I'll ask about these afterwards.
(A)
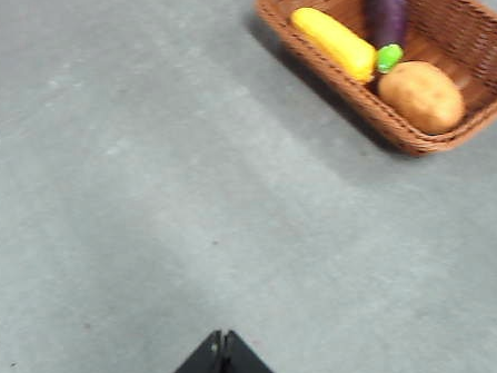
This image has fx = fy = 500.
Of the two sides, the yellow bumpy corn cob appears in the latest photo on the right.
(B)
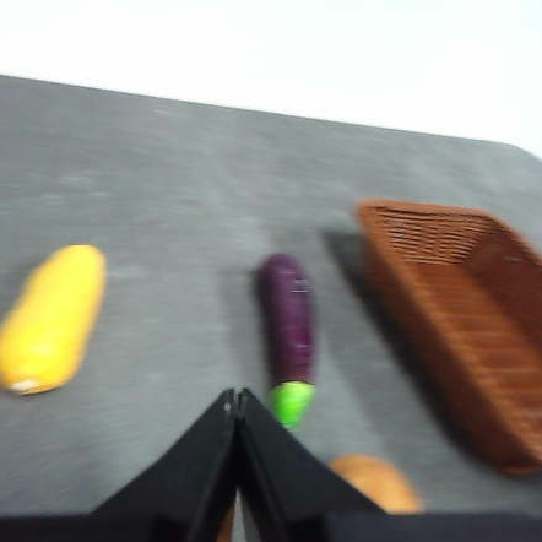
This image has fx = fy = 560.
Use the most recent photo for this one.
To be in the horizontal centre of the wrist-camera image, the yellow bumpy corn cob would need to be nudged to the right.
